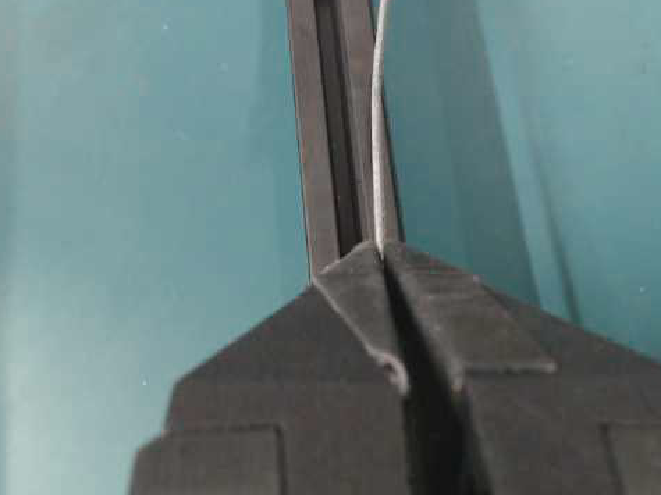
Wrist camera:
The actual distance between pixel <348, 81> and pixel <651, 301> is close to 9cm.
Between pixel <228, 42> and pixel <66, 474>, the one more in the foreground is pixel <66, 474>.
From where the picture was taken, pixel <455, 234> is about 23cm away.
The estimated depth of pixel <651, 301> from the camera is 21cm.
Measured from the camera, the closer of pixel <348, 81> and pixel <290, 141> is pixel <348, 81>.
